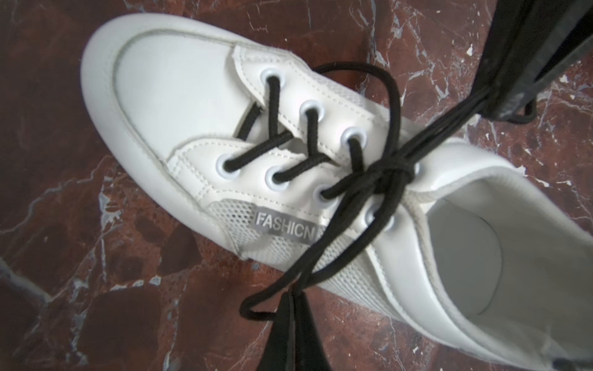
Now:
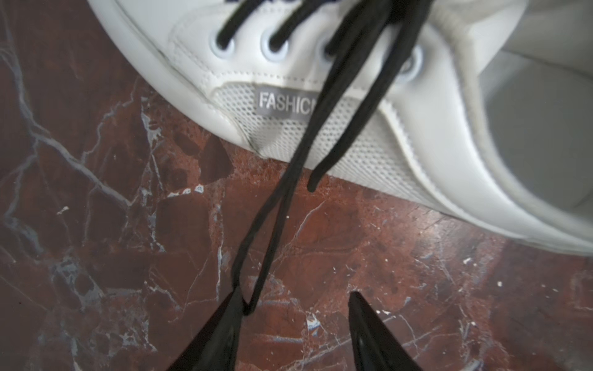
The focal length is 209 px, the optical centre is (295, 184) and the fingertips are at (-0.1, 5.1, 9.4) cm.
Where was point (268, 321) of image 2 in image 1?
out of view
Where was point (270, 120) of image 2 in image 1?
[263, 235]
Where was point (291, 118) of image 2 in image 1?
[283, 236]
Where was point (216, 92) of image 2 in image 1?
[212, 203]
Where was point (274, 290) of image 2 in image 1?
out of view
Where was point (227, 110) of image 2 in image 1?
[220, 219]
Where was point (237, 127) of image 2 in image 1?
[226, 234]
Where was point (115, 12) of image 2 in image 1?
[117, 118]
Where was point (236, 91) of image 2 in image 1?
[233, 205]
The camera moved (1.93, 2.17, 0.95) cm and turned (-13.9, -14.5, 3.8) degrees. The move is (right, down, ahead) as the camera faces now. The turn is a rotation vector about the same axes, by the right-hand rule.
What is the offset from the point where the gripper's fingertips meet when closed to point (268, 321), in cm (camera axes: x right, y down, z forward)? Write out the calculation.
Match in image 1: out of view, so can't triangulate
Depth ~ 15.7 cm
Right of the camera ~ -2.0 cm
Down from the camera ~ 9.6 cm
Offset = (right, down, depth) - fingertips = (-2.0, 9.6, 15.7) - (-0.1, 5.1, 9.4) = (-1.9, 4.5, 6.3) cm
If I closed now, would that point be between the fingertips? no
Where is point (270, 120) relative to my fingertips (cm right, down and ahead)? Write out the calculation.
Match in image 1: (263, 235)
Lens distortion: small, but non-square pixels can throw off triangulation
Depth ~ 8.0 cm
Right of the camera ~ -1.0 cm
Down from the camera ~ -2.3 cm
Offset = (right, down, depth) - fingertips = (-1.0, -2.3, 8.0) - (-0.1, 5.1, 9.4) = (-0.9, -7.4, -1.4) cm
If I closed now, would that point be between the fingertips? no
